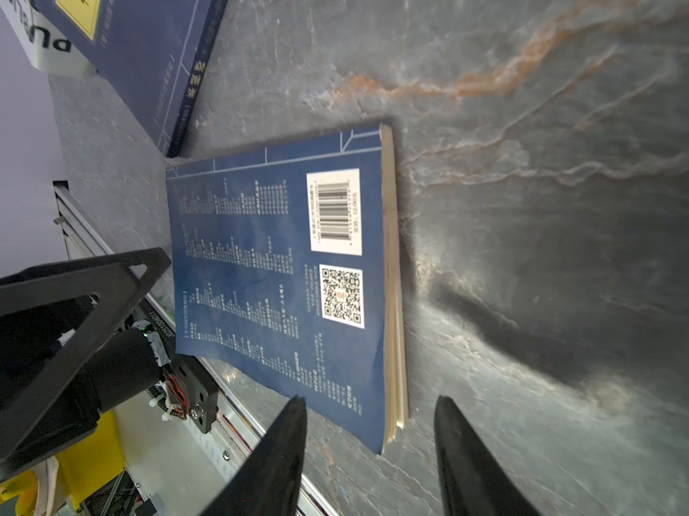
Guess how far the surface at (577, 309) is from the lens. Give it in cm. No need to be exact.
9 cm

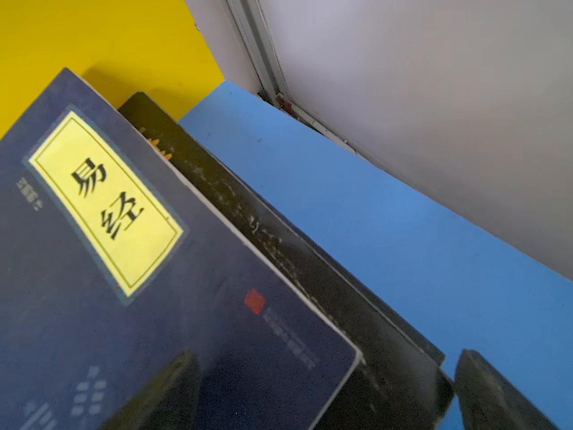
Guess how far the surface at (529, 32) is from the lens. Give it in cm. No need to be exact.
14 cm

